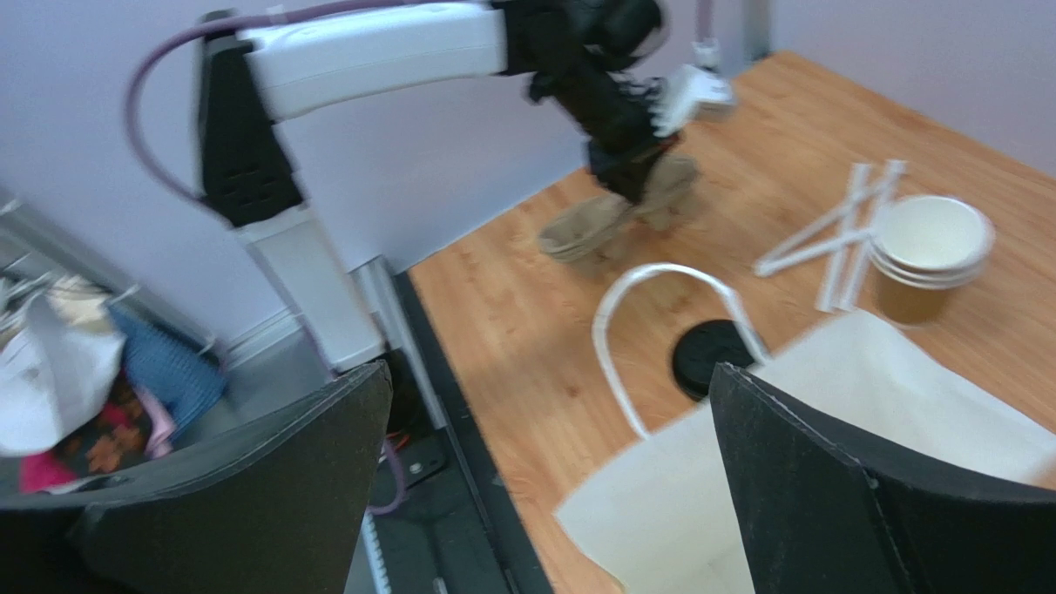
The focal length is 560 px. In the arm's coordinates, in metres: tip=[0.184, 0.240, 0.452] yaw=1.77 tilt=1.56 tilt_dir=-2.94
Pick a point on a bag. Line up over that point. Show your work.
Bag: at (648, 515)
Where the gripper would land: below the image
Offset right in the image ≈ -0.006 m
Offset up in the image ≈ 0.047 m
Image right, in the arm's axes = (cos(yaw), sin(yaw)) = (cos(1.77), sin(1.77)) = (-0.198, 0.980)
Image up, in the arm's axes = (-sin(yaw), cos(yaw)) = (-0.980, -0.198)
Move = offset right × image right + offset up × image up = -0.006 × (-0.198, 0.980) + 0.047 × (-0.980, -0.198) = (-0.045, -0.015) m
Goal = tip + move = (0.184, 0.240) + (-0.045, -0.015) = (0.139, 0.225) m
Distance to move = √((-0.045)² + (-0.015)²) = 0.047 m
Lined up before the move (within 0.02 m)? 0.047 ≥ 0.02, so no
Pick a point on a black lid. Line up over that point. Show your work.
Black lid: at (710, 345)
Where the gripper would land: below the image
Offset right in the image ≈ 0.059 m
Offset up in the image ≈ 0.225 m
Image right, in the arm's axes = (cos(yaw), sin(yaw)) = (cos(1.77), sin(1.77)) = (-0.198, 0.980)
Image up, in the arm's axes = (-sin(yaw), cos(yaw)) = (-0.980, -0.198)
Move = offset right × image right + offset up × image up = 0.059 × (-0.198, 0.980) + 0.225 × (-0.980, -0.198) = (-0.232, 0.013) m
Goal = tip + move = (0.184, 0.240) + (-0.232, 0.013) = (-0.048, 0.253) m
Distance to move = √((-0.232)² + 0.013²) = 0.232 m
Lined up before the move (within 0.02 m)? 0.232 ≥ 0.02, so no
